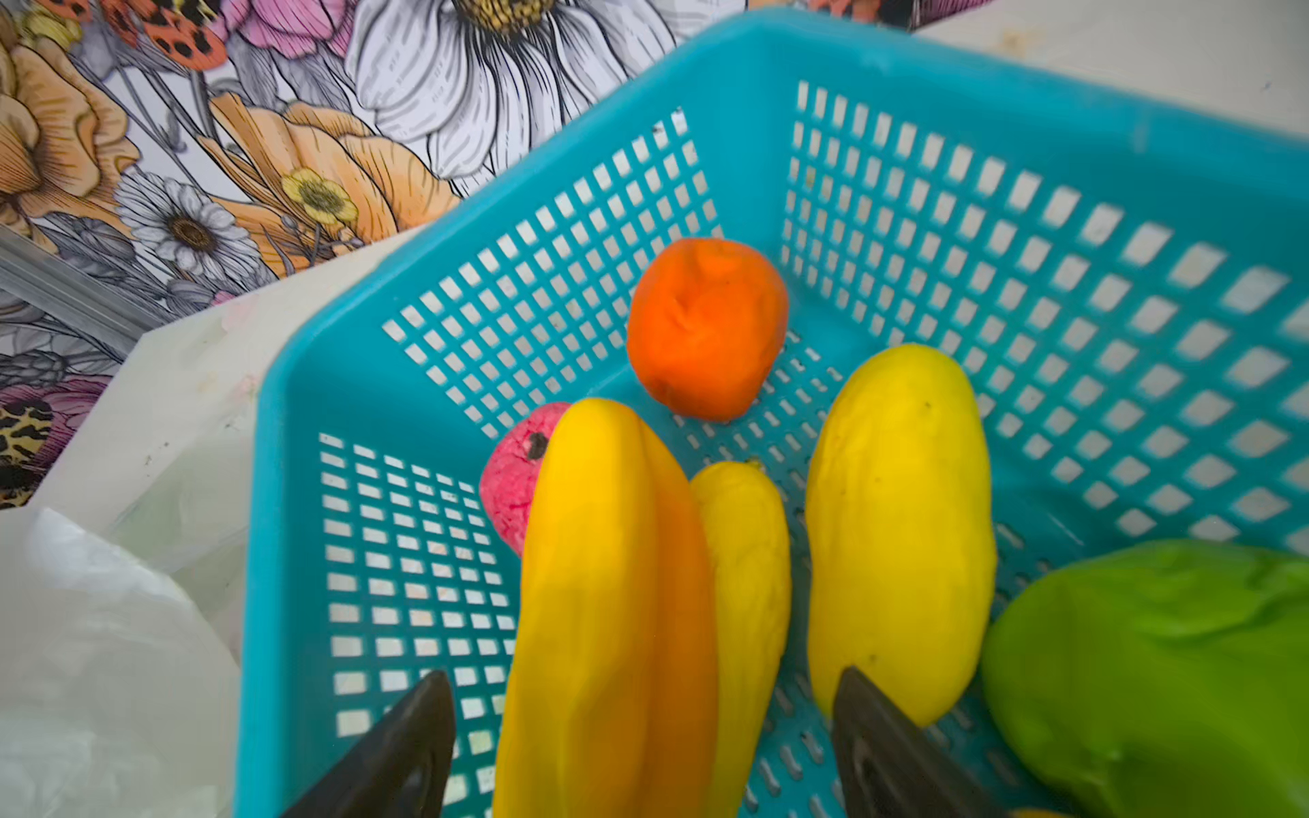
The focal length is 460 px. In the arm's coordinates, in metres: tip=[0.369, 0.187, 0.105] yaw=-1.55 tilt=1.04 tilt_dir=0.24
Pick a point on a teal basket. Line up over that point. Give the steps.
Teal basket: at (297, 396)
Going straight down, the gripper lands at: (636, 695)
Gap right in the picture ≈ -0.144 m
Gap up in the picture ≈ 0.102 m
Picture right, in the arm's axes = (cos(yaw), sin(yaw)) = (cos(-1.55), sin(-1.55)) = (0.021, -1.000)
Picture up, in the arm's axes = (-sin(yaw), cos(yaw)) = (1.000, 0.021)
Move = gap right × picture right + gap up × picture up = -0.144 × (0.021, -1.000) + 0.102 × (1.000, 0.021) = (0.099, 0.146) m
Goal = tip + move = (0.369, 0.187) + (0.099, 0.146) = (0.468, 0.333) m
Distance to move = √(0.099² + 0.146²) = 0.176 m
Lined up already (within 0.02 m)? 0.176 ≥ 0.02, so no
